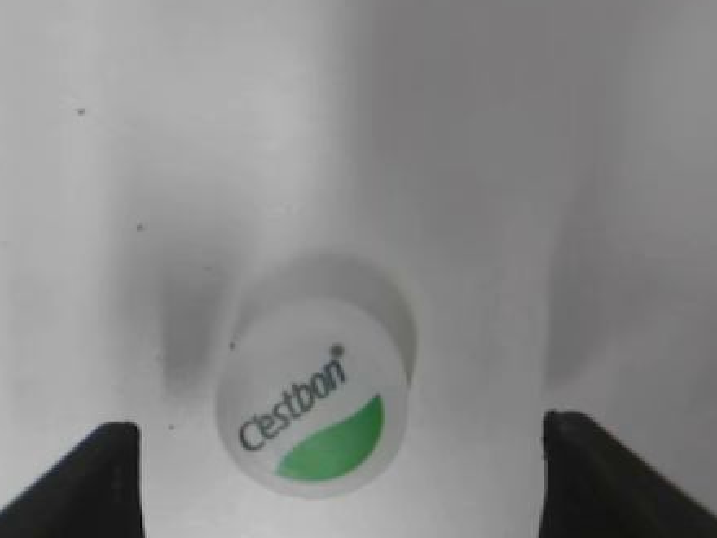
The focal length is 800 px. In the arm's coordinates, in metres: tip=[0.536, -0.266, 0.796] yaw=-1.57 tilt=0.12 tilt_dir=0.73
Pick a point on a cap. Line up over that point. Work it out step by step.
Cap: pixel (315, 396)
Spot straight below the gripper: (341, 482)
Offset right in the picture ≈ -0.004 m
Offset up in the picture ≈ 0.013 m
Picture right, in the arm's axes = (cos(yaw), sin(yaw)) = (cos(-1.57), sin(-1.57)) = (0.001, -1.000)
Picture up, in the arm's axes = (-sin(yaw), cos(yaw)) = (1.000, 0.001)
Move = offset right × picture right + offset up × picture up = -0.004 × (0.001, -1.000) + 0.013 × (1.000, 0.001) = (0.013, 0.004) m
Target = tip + move = (0.536, -0.266) + (0.013, 0.004) = (0.549, -0.262) m
Length of the move = √(0.013² + 0.004²) = 0.014 m
Lined up before moving (within 0.02 m)? 0.014 < 0.02, so yes
